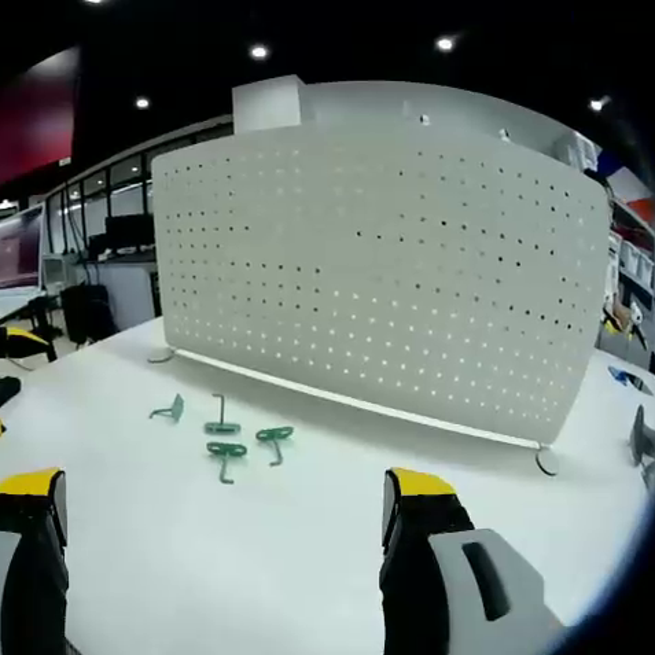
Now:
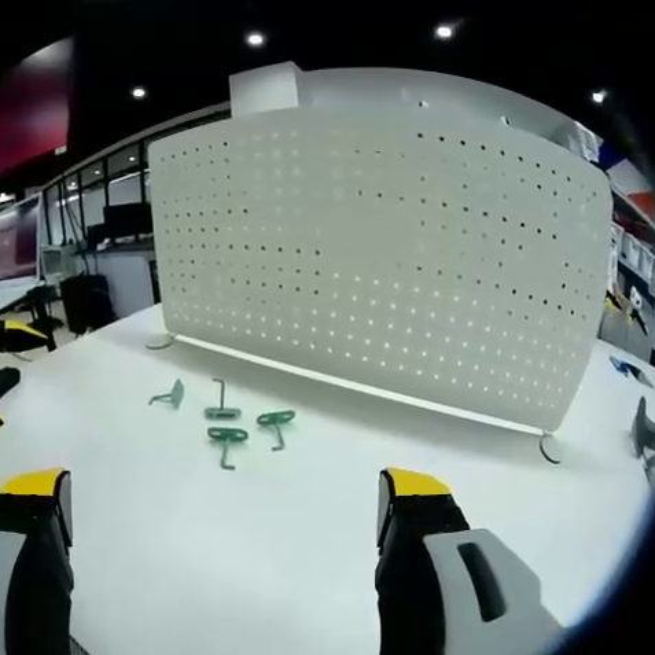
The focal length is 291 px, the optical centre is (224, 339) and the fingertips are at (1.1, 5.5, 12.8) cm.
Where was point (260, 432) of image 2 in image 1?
[259, 447]
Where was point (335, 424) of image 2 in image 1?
[333, 440]
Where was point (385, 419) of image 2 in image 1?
[382, 435]
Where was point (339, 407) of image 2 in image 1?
[337, 423]
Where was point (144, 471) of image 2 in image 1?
[144, 483]
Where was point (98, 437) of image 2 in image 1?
[98, 448]
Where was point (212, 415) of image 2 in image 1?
[211, 430]
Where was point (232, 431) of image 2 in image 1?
[231, 446]
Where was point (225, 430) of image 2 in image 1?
[225, 445]
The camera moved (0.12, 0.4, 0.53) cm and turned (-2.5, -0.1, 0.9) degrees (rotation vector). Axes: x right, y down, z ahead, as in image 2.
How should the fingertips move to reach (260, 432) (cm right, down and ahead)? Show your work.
In image 1: (259, 447)
Lens distortion: small
Corrected for the turn = (259, 447) rotated by (2.5, 0.1, -0.9) degrees = (261, 432)
Disparity in x = 261 - 260 = 1 px, too small to triangulate
Estimated depth ≈ 31.4 cm
Right of the camera ≈ 4.1 cm
Down from the camera ≈ 10.4 cm
Offset = (right, down, depth) - fingertips = (4.1, 10.4, 31.4) - (1.1, 5.5, 12.8) = (3.0, 4.9, 18.6) cm
Would closing now pinch that exact spot? no
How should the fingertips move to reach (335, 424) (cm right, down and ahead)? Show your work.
In image 1: (333, 440)
Lens distortion: too large to triangulate
Estimated depth ≈ 31.3 cm
Right of the camera ≈ 13.1 cm
Down from the camera ≈ 10.0 cm
Offset = (right, down, depth) - fingertips = (13.1, 10.0, 31.3) - (1.1, 5.5, 12.8) = (12.0, 4.5, 18.5) cm
Would closing now pinch that exact spot? no
